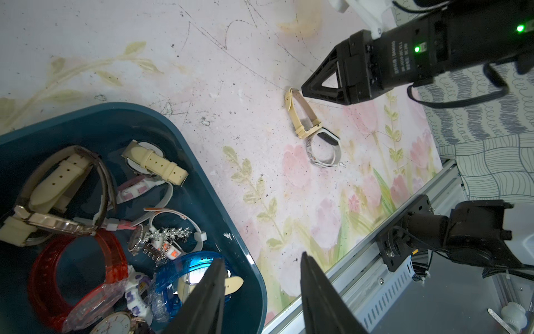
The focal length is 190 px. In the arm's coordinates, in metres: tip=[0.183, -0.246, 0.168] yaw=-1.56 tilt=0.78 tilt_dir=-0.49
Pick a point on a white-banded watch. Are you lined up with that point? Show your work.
White-banded watch: at (323, 147)
Spot straight below the gripper: (211, 230)
Error right in the image ~ 0.192 m
Error up in the image ~ 0.119 m
Image right, in the arm's axes = (cos(yaw), sin(yaw)) = (cos(-1.56), sin(-1.56)) = (0.011, -1.000)
Image up, in the arm's axes = (-sin(yaw), cos(yaw)) = (1.000, 0.011)
Move = error right * image right + error up * image up = 0.192 * (0.011, -1.000) + 0.119 * (1.000, 0.011) = (0.121, -0.191) m
Target = tip + move = (0.183, -0.246) + (0.121, -0.191) = (0.304, -0.437) m
Length of the move = sqrt(0.121**2 + (-0.191)**2) = 0.226 m
Lined up (within 0.02 m)? 0.226 >= 0.02, so no
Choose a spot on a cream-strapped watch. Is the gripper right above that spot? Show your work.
Cream-strapped watch: at (302, 115)
Spot straight below the gripper: (211, 230)
Error right in the image ~ 0.144 m
Error up in the image ~ 0.164 m
Image right, in the arm's axes = (cos(yaw), sin(yaw)) = (cos(-1.56), sin(-1.56)) = (0.011, -1.000)
Image up, in the arm's axes = (-sin(yaw), cos(yaw)) = (1.000, 0.011)
Move = error right * image right + error up * image up = 0.144 * (0.011, -1.000) + 0.164 * (1.000, 0.011) = (0.166, -0.142) m
Target = tip + move = (0.183, -0.246) + (0.166, -0.142) = (0.349, -0.388) m
Length of the move = sqrt(0.166**2 + (-0.142)**2) = 0.218 m
Lined up (within 0.02 m)? 0.218 >= 0.02, so no
